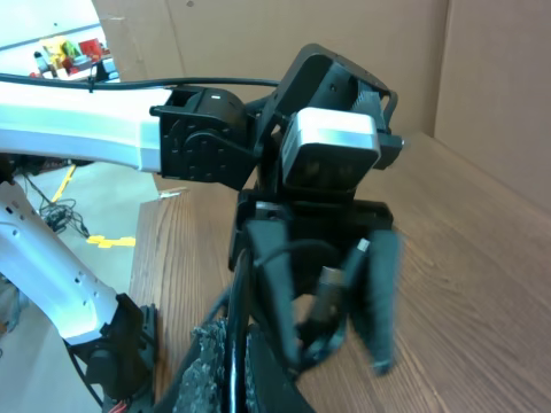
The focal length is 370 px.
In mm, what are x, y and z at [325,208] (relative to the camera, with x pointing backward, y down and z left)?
(-237, 1, -30)

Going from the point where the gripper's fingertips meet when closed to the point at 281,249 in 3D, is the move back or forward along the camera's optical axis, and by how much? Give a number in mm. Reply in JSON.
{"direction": "forward", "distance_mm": 112}

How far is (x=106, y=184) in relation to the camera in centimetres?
307.0

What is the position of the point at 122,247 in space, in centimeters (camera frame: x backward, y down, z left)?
(-229.2, 25.9, 97.5)

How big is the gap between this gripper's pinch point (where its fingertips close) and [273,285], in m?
0.100

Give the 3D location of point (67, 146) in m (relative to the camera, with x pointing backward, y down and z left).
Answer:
(-0.283, -0.048, 0.166)

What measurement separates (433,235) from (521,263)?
5.53 inches

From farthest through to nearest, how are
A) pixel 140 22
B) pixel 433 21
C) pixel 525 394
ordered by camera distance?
pixel 433 21 > pixel 140 22 > pixel 525 394

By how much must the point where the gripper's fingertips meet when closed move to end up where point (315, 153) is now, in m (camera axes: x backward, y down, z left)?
(-0.103, -0.062, -0.029)

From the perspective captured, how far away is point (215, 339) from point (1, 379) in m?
2.054

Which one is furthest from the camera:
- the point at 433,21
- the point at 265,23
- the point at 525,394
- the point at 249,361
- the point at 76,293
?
the point at 433,21

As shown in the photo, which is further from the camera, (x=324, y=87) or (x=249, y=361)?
(x=324, y=87)

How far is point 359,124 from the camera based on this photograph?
7.68 inches

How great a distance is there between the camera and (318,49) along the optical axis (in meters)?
0.266

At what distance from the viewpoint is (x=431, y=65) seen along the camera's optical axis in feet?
3.291

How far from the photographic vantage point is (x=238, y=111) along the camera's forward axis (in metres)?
0.302

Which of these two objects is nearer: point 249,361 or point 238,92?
point 249,361

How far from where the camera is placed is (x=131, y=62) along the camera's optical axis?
2.677ft

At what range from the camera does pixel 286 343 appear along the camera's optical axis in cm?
18.1

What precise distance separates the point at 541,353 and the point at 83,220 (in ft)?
9.016

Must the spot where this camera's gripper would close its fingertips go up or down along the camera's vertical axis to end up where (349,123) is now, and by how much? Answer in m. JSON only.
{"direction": "up", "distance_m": 0.077}

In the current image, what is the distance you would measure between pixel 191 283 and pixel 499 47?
76.8 cm

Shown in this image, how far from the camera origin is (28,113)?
0.879 ft

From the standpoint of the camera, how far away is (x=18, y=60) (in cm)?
331.7

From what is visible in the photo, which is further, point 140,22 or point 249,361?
point 140,22

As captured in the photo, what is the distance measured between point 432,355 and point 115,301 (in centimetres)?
43.0

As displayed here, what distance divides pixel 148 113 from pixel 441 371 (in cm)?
48.6
